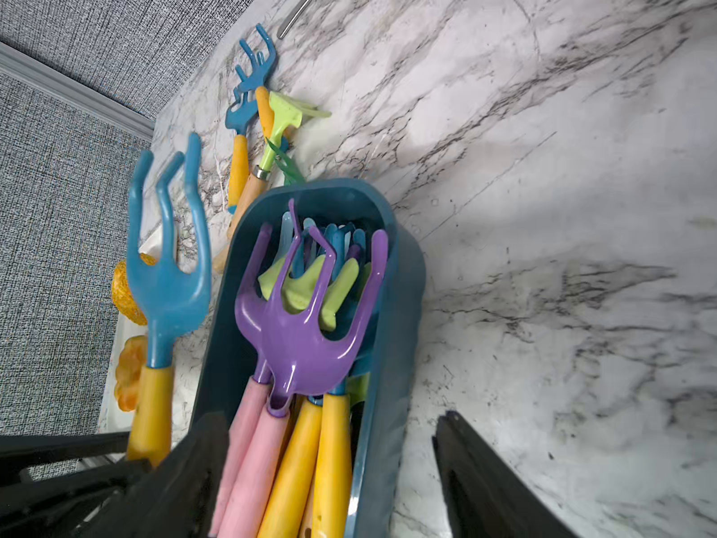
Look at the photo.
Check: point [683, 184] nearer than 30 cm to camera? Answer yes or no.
yes
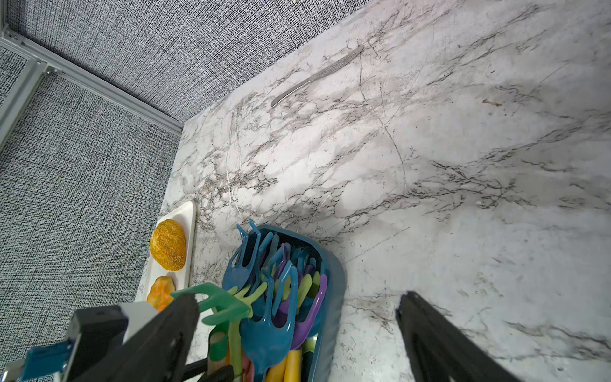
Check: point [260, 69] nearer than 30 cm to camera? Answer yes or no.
no
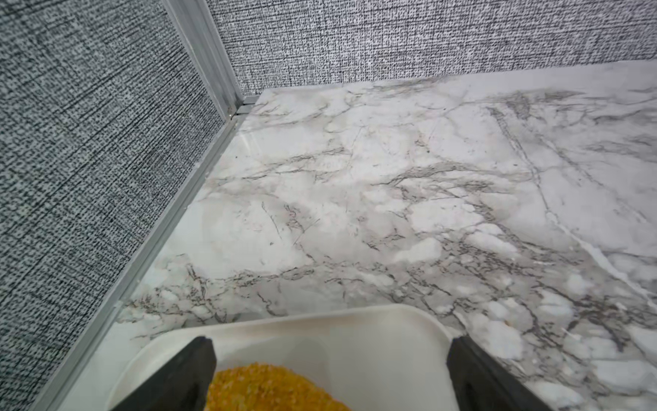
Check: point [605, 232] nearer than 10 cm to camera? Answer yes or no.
no
